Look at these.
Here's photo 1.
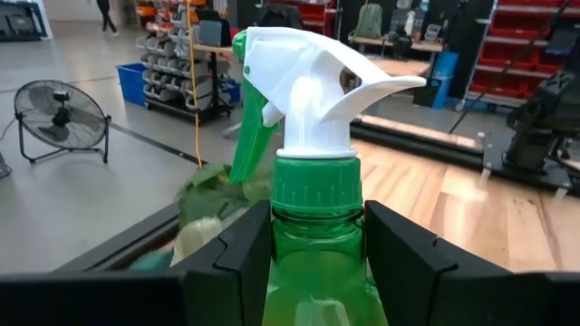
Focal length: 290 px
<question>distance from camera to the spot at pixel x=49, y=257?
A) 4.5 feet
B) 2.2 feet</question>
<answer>A) 4.5 feet</answer>
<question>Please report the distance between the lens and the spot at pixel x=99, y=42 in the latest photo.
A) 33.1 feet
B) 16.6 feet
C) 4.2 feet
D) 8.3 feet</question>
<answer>B) 16.6 feet</answer>
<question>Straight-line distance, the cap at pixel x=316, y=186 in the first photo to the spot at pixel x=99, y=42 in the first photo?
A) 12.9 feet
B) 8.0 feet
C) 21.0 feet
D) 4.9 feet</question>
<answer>C) 21.0 feet</answer>
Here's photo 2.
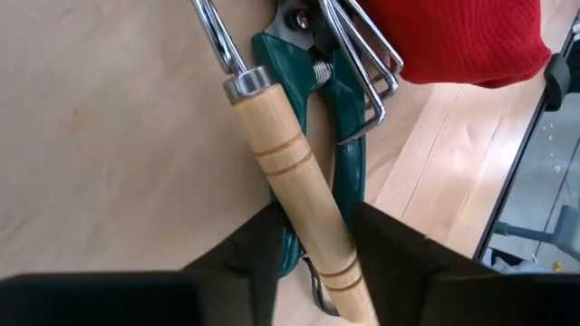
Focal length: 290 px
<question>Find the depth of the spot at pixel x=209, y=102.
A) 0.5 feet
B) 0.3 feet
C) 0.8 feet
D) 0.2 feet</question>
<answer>B) 0.3 feet</answer>
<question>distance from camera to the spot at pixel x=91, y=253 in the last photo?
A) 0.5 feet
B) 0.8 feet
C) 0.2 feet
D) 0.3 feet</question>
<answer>D) 0.3 feet</answer>
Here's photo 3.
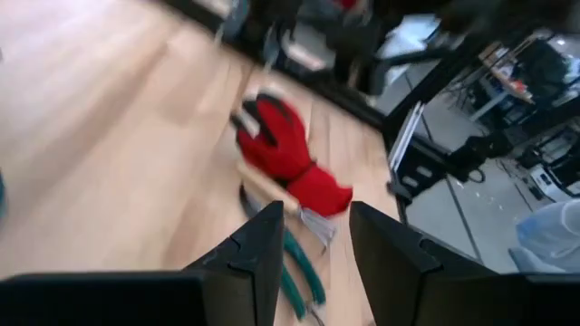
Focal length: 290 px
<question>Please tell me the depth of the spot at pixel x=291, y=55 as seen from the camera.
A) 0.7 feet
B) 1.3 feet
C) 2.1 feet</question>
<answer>C) 2.1 feet</answer>
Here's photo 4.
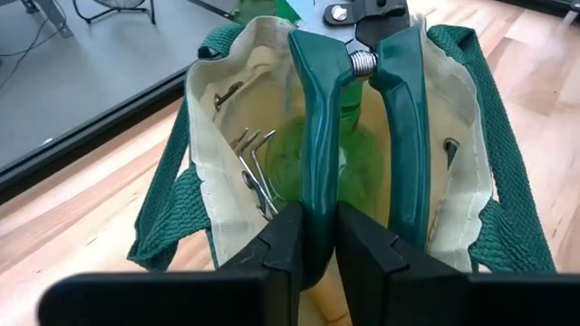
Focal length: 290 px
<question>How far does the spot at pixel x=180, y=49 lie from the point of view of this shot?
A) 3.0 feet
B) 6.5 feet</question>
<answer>B) 6.5 feet</answer>
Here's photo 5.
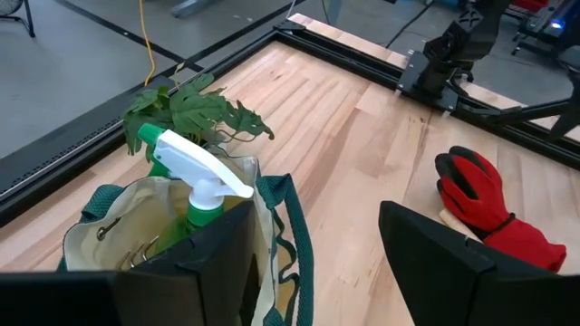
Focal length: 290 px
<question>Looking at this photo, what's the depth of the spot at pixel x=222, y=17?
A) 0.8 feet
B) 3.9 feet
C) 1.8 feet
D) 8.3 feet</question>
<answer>D) 8.3 feet</answer>
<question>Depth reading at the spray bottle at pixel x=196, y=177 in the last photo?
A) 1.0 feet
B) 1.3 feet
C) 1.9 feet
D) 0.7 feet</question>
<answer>D) 0.7 feet</answer>
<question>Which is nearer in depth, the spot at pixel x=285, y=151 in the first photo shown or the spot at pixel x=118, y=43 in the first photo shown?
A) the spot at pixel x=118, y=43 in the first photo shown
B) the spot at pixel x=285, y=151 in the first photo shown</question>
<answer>B) the spot at pixel x=285, y=151 in the first photo shown</answer>
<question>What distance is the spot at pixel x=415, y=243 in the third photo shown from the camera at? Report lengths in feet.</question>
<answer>0.2 feet</answer>
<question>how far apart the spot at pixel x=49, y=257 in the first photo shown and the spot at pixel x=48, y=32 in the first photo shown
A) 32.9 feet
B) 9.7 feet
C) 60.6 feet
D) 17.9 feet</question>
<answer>D) 17.9 feet</answer>
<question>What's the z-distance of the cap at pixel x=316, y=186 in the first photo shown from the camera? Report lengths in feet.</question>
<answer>0.3 feet</answer>
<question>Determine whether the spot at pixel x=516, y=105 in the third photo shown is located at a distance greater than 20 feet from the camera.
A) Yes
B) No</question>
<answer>B) No</answer>
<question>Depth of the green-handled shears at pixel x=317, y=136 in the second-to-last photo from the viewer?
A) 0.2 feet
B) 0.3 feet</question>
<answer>B) 0.3 feet</answer>
